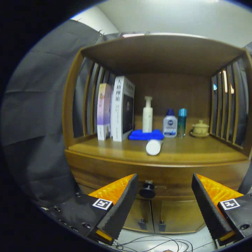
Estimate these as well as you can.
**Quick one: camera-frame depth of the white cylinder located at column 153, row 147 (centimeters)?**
About 26.9 cm.

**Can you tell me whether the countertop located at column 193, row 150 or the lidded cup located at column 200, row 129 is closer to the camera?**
The countertop.

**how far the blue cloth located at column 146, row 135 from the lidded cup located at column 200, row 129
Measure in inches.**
About 9.3 in.

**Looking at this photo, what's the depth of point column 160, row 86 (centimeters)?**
About 54.8 cm.

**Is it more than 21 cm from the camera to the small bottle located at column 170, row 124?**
Yes.

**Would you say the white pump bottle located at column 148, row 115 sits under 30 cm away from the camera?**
No.

